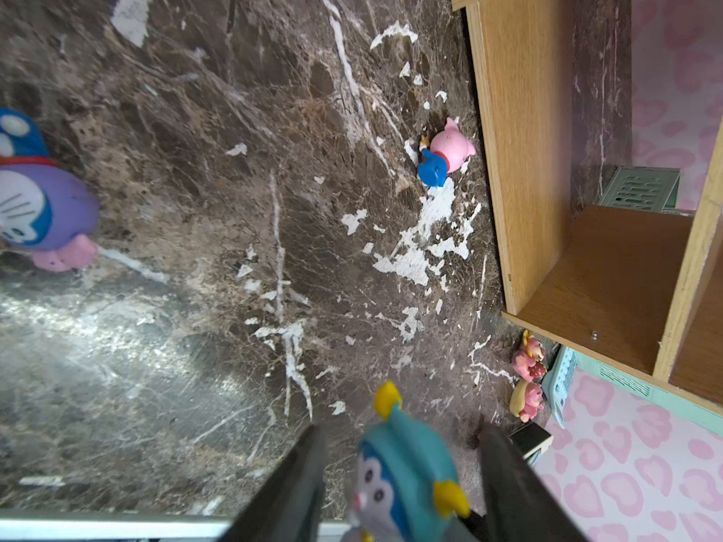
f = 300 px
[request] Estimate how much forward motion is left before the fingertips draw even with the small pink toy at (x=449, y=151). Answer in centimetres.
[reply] That'd be 18.0 cm.
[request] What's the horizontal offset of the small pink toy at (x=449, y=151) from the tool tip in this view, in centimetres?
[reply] Something like 3.4 cm to the right.
